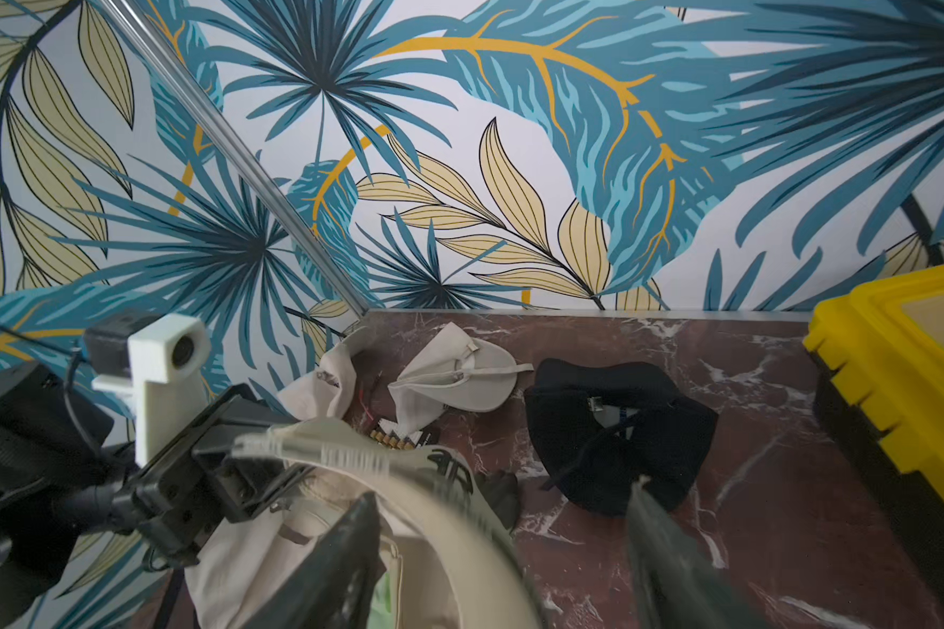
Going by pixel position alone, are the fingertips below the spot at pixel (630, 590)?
No
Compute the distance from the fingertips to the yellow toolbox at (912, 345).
About 34.9 cm
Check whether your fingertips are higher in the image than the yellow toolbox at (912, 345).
No
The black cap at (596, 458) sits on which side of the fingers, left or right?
Right
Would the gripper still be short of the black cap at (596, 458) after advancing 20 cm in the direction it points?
Yes
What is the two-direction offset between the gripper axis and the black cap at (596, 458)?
11.5 cm to the right, then 26.6 cm down
